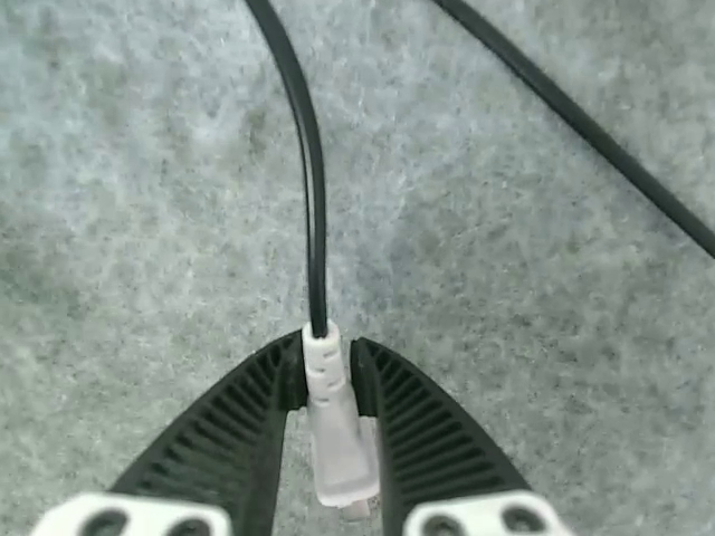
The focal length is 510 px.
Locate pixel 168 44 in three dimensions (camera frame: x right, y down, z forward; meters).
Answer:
(-0.056, -0.067, 0.155)

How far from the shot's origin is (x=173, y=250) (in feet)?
0.523

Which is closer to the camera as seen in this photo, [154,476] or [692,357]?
[154,476]

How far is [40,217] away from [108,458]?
7.9 cm

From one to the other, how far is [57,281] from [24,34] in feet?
0.247

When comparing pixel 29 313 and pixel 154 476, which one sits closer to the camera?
pixel 154 476

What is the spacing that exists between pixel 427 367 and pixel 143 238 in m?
0.100

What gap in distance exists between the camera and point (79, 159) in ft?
0.510

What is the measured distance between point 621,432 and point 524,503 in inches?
4.78

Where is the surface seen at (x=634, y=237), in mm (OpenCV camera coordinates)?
(93, -8, 169)

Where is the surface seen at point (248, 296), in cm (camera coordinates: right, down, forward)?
(-3.3, 1.1, 16.2)

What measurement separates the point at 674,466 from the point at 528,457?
0.174 feet

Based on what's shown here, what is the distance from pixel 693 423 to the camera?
0.176m

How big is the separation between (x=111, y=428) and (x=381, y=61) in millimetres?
143

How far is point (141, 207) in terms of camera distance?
15.8 centimetres

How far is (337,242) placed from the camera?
16.2 centimetres

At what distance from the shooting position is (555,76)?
0.161 m

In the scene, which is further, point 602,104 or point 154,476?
point 602,104

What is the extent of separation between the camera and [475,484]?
83 mm

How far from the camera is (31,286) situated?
0.156 metres

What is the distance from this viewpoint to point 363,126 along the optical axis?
15.9cm
